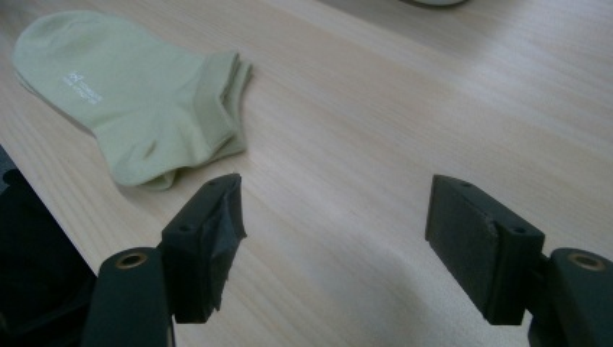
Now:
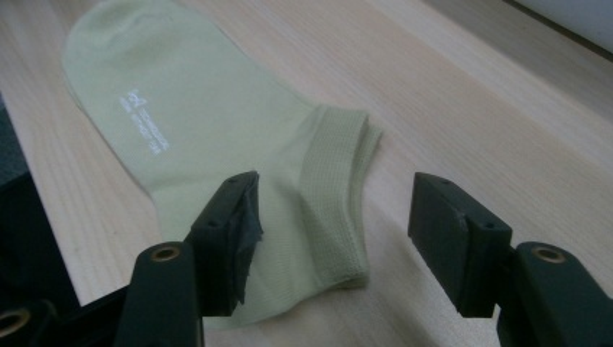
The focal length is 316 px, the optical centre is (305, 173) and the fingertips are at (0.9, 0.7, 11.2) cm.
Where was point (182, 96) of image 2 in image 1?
[110, 68]
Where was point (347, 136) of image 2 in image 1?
[224, 66]
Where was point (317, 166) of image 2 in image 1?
[206, 88]
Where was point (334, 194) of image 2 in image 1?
[212, 93]
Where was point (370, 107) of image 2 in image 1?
[246, 54]
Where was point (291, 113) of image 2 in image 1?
[190, 65]
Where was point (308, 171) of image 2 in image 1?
[199, 90]
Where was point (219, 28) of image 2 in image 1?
[135, 23]
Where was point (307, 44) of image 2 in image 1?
[201, 24]
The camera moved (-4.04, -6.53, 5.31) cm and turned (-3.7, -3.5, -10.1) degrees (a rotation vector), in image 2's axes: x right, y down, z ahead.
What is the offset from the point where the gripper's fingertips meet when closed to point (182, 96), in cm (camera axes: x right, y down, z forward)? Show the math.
In image 1: (110, 68)
Lens distortion: small
With the camera's turn undone = (110, 68) rotated by (3.7, 3.5, 10.1) degrees = (154, 18)
Disparity in y = 18 - 96 = -78 px
Pixels from centre = 18 - 173 = -155 px
Depth = (focal length * move down - pixels from centre * move ahead) / disparity = (316 * (-6.53) - (-155) * 5.31) / (-78) = (-2063.48 - (-823.05)) / (-78) = -1240.43 / (-78) = 15.9 cm
Right of the camera = (x - centre x) * depth / focal length = (182 - 305) * 15.9 / 316 = -6.2 cm
Down from the camera = (y - centre y) * depth / focal length = (96 - 173) * 15.9 / 316 = -3.9 cm
From the fingertips = (right, down, depth) - fingertips = (-6.2, -3.9, 15.9) - (0.9, 0.7, 11.2) = (-7.1, -4.6, 4.7) cm
If I closed now, would that point be between the fingertips? no
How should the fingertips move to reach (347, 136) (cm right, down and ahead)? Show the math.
In image 1: (224, 66)
Lens distortion: small
With the camera's turn undone = (224, 66) rotated by (3.7, 3.5, 10.1) degrees = (264, 33)
Disparity in y = 33 - 136 = -103 px
Pixels from centre = 33 - 173 = -140 px
Depth = (focal length * move down - pixels from centre * move ahead) / disparity = (316 * (-6.53) - (-140) * 5.31) / (-103) = (-2063.48 - (-743.4)) / (-103) = -1320.08 / (-103) = 12.8 cm
Right of the camera = (x - centre x) * depth / focal length = (347 - 305) * 12.8 / 316 = 1.7 cm
Down from the camera = (y - centre y) * depth / focal length = (136 - 173) * 12.8 / 316 = -1.5 cm
From the fingertips = (right, down, depth) - fingertips = (1.7, -1.5, 12.8) - (0.9, 0.7, 11.2) = (0.8, -2.2, 1.6) cm
If I closed now, would that point be between the fingertips? no
